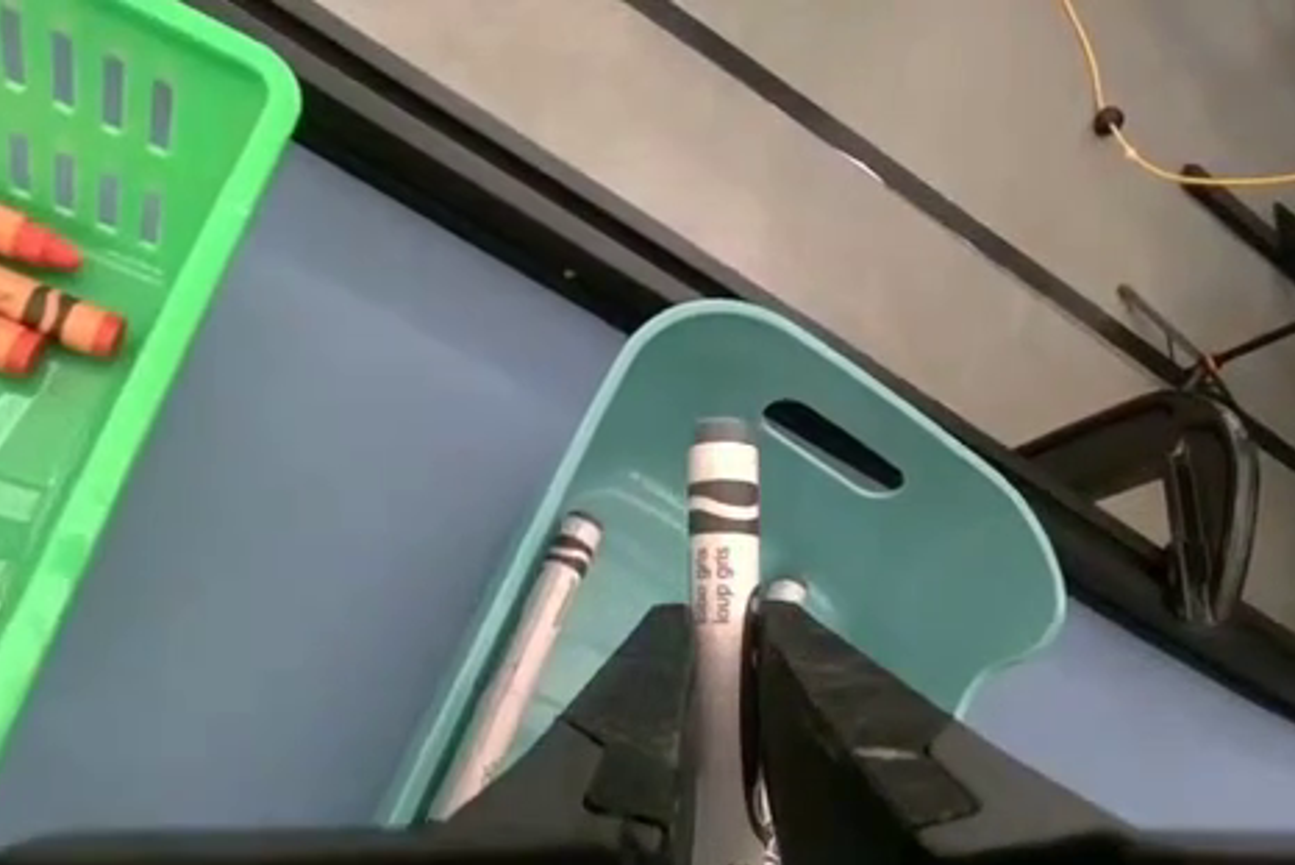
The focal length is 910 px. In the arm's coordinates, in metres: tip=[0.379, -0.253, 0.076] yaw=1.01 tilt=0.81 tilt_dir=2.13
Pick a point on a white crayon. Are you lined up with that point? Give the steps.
White crayon: at (540, 641)
Where the gripper would land if it went straight down: (528, 723)
Error right in the image ≈ -0.016 m
Error up in the image ≈ 0.004 m
Image right, in the arm's axes = (cos(yaw), sin(yaw)) = (cos(1.01), sin(1.01)) = (0.532, 0.847)
Image up, in the arm's axes = (-sin(yaw), cos(yaw)) = (-0.847, 0.532)
Move = error right * image right + error up * image up = -0.016 * (0.532, 0.847) + 0.004 * (-0.847, 0.532) = (-0.012, -0.011) m
Target = tip + move = (0.379, -0.253) + (-0.012, -0.011) = (0.367, -0.264) m
Distance to move = sqrt((-0.012)^2 + (-0.011)^2) = 0.016 m
Lined up (within 0.02 m)? 0.016 < 0.02, so yes
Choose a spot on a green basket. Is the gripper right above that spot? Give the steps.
Green basket: at (12, 418)
Where the gripper would land if it went straight down: (528, 723)
Error right in the image ≈ -0.094 m
Error up in the image ≈ 0.045 m
Image right, in the arm's axes = (cos(yaw), sin(yaw)) = (cos(1.01), sin(1.01)) = (0.532, 0.847)
Image up, in the arm's axes = (-sin(yaw), cos(yaw)) = (-0.847, 0.532)
Move = error right * image right + error up * image up = -0.094 * (0.532, 0.847) + 0.045 * (-0.847, 0.532) = (-0.088, -0.056) m
Target = tip + move = (0.379, -0.253) + (-0.088, -0.056) = (0.291, -0.309) m
Distance to move = sqrt((-0.088)^2 + (-0.056)^2) = 0.104 m
Lined up (within 0.02 m)? 0.104 >= 0.02, so no
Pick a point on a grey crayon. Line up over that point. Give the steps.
Grey crayon: at (718, 529)
Where the gripper would land if it went straight down: (528, 723)
Error right in the image ≈ -0.006 m (as if seen from straight overhead; perspective puts the point's pixel right of the landing spot)
Error up in the image ≈ 0.012 m
Image right, in the arm's axes = (cos(yaw), sin(yaw)) = (cos(1.01), sin(1.01)) = (0.532, 0.847)
Image up, in the arm's axes = (-sin(yaw), cos(yaw)) = (-0.847, 0.532)
Move = error right * image right + error up * image up = -0.006 * (0.532, 0.847) + 0.012 * (-0.847, 0.532) = (-0.013, 0.001) m
Target = tip + move = (0.379, -0.253) + (-0.013, 0.001) = (0.366, -0.252) m
Distance to move = sqrt((-0.013)^2 + 0.001^2) = 0.013 m
Lined up before moving (within 0.02 m)? 0.013 < 0.02, so yes
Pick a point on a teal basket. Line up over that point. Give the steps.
Teal basket: at (876, 557)
Where the gripper would land if it went straight down: (528, 723)
Error right in the image ≈ 0.071 m
Error up in the image ≈ 0.036 m
Image right, in the arm's axes = (cos(yaw), sin(yaw)) = (cos(1.01), sin(1.01)) = (0.532, 0.847)
Image up, in the arm's axes = (-sin(yaw), cos(yaw)) = (-0.847, 0.532)
Move = error right * image right + error up * image up = 0.071 * (0.532, 0.847) + 0.036 * (-0.847, 0.532) = (0.007, 0.079) m
Target = tip + move = (0.379, -0.253) + (0.007, 0.079) = (0.386, -0.174) m
Distance to move = sqrt(0.007^2 + 0.079^2) = 0.079 m
Lined up before moving (within 0.02 m)? 0.079 >= 0.02, so no
